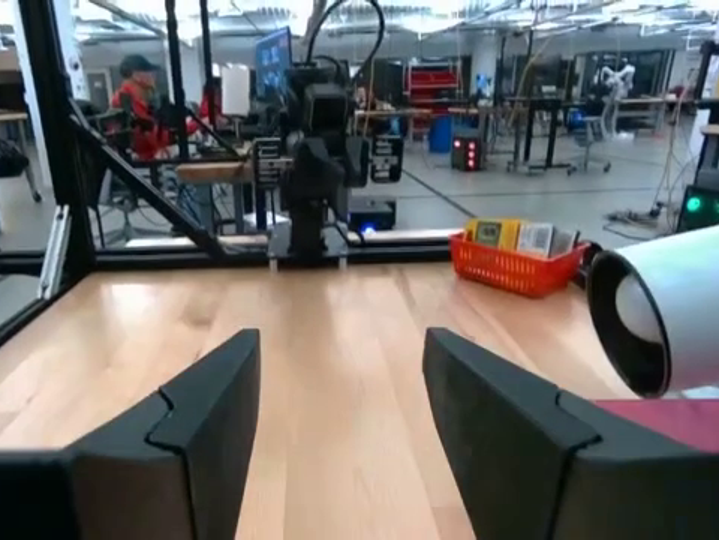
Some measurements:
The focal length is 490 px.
[request] If the gripper moves 0.4 metres in the direction it points, is it still short of the white cylinder at (709,270), or not? Return a boolean.
[reply] False
[request] to reach the white cylinder at (709,270) do the jaws go right? Return a boolean.
[reply] True
